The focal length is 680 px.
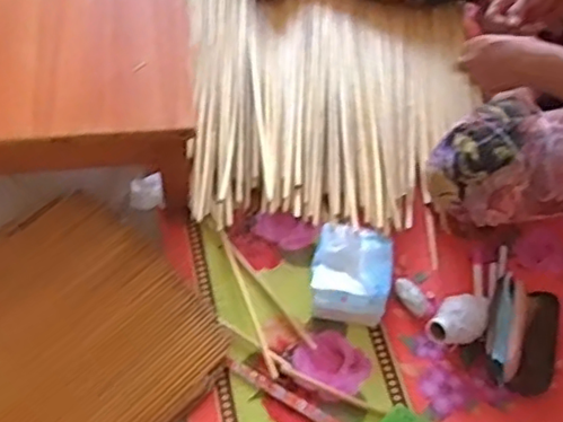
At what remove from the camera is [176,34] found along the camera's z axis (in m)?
0.992

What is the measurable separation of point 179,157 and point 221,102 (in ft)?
0.905

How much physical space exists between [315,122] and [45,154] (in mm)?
488

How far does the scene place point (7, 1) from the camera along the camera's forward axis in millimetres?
1008

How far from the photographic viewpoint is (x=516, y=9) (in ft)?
4.244

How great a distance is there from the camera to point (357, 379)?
94.2 cm

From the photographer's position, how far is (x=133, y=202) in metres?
1.089

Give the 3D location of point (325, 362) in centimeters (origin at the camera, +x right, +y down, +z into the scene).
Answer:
(6.1, 21.2, 95.8)

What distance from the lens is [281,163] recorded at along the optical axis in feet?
3.640

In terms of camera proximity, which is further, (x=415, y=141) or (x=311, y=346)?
(x=415, y=141)

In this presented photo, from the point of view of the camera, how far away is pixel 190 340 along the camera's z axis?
0.947 meters

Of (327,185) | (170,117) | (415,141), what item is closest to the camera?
(170,117)

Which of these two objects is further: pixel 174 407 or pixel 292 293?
pixel 292 293

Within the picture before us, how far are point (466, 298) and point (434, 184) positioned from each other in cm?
17.0

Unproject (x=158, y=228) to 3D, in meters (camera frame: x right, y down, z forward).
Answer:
(-0.192, 0.027, 1.061)

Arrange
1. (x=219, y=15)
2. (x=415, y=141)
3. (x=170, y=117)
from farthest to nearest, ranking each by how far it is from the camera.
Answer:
(x=219, y=15) > (x=415, y=141) > (x=170, y=117)

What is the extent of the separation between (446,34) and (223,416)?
0.939m

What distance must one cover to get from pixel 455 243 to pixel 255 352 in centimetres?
36.7

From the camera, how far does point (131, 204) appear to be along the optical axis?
1.089 meters

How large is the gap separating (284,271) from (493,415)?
0.349m

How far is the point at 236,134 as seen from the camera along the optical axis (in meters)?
1.156

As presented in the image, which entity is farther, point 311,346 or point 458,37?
point 458,37

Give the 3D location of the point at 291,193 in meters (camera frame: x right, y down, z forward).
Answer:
(0.015, -0.027, 1.054)
